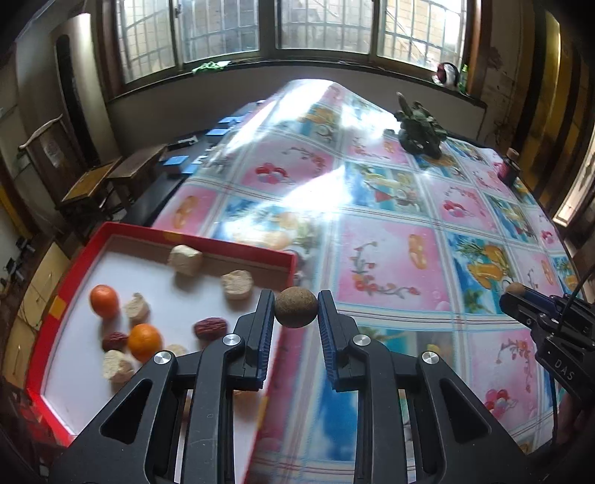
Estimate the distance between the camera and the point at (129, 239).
240 millimetres

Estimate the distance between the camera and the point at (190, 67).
1080 millimetres

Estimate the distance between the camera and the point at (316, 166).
356 millimetres

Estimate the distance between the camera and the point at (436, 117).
1037 millimetres

